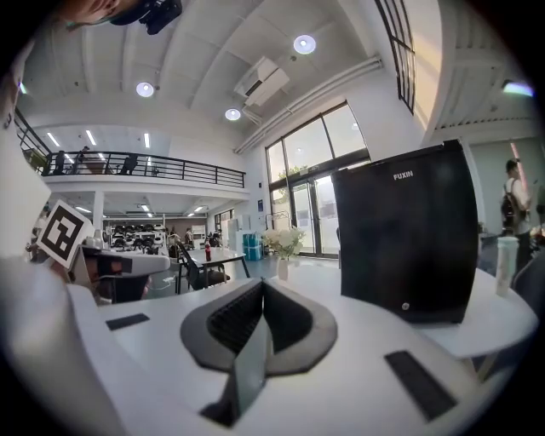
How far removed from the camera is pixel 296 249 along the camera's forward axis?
2.196 ft

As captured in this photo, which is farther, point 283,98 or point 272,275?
point 283,98

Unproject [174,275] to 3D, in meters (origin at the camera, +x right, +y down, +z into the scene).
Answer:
(-2.250, 1.488, 2.633)

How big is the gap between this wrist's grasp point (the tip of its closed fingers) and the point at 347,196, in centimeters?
36.0

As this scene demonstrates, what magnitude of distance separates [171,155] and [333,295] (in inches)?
217.21

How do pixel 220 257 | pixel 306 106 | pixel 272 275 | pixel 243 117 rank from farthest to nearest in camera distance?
pixel 243 117
pixel 306 106
pixel 272 275
pixel 220 257

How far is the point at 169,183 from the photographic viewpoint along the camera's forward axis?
3.358 meters

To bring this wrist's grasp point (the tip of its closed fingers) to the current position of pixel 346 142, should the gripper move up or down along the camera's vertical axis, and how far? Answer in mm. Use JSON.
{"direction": "up", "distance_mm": 2060}

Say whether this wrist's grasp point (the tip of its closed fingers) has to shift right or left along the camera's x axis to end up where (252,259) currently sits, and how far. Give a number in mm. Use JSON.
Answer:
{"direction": "left", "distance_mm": 413}

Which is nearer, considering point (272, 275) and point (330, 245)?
point (272, 275)

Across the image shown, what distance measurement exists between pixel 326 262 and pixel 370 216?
345.4 cm

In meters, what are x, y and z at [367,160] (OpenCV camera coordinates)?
(2.523, -1.357, 2.545)

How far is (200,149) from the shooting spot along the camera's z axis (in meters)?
4.486

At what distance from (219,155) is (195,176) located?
159.4cm

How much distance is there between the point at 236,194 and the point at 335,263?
4.257 meters

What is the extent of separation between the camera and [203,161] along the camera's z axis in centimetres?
451.2

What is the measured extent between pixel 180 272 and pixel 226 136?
5.677 m

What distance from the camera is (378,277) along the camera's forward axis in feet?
0.883

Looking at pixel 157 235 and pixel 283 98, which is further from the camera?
pixel 283 98

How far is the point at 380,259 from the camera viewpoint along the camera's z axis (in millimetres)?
270

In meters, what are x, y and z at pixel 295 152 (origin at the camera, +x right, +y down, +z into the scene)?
(1.056, -2.213, 4.222)

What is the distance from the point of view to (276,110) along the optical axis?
4106 mm

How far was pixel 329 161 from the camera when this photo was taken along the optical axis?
3.247 m

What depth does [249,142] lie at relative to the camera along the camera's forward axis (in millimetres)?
5104

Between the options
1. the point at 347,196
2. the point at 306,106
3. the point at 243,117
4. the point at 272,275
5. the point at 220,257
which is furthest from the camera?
the point at 243,117

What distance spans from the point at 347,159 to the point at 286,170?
81.69 inches

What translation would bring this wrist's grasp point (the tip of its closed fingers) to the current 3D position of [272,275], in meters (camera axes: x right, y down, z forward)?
(0.164, 1.309, 2.654)
